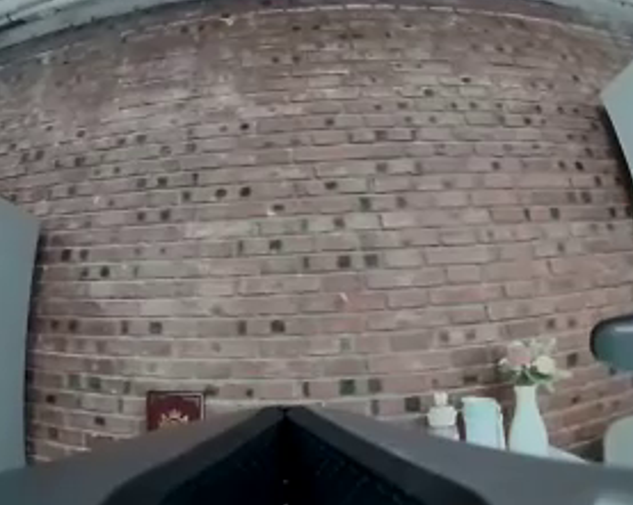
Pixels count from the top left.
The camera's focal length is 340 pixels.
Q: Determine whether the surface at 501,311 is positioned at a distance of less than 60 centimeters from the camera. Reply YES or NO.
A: NO
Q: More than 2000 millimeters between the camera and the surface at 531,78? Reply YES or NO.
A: NO
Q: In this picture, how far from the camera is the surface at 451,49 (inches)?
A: 45.7 inches
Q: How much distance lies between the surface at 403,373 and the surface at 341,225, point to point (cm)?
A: 44.8 centimeters
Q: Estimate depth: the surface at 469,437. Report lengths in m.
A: 0.777 meters
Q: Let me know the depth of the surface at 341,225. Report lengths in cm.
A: 99.8 centimeters
